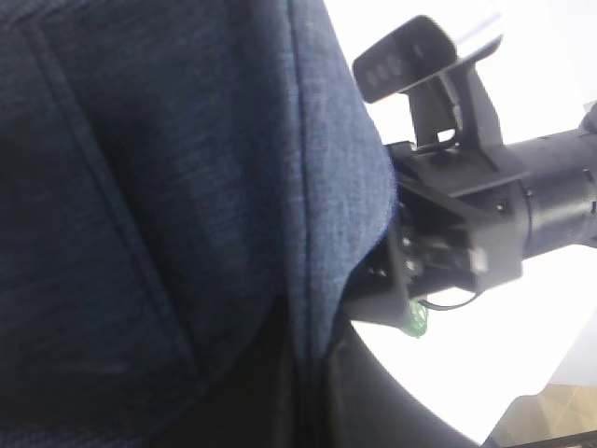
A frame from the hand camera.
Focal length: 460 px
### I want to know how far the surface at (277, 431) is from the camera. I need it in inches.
2.5 inches

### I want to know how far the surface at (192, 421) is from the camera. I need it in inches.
2.7 inches

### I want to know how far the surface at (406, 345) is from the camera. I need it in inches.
15.8 inches

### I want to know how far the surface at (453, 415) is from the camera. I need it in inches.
16.8 inches

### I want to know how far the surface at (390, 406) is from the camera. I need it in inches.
2.8 inches

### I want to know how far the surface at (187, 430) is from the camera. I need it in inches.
2.5 inches

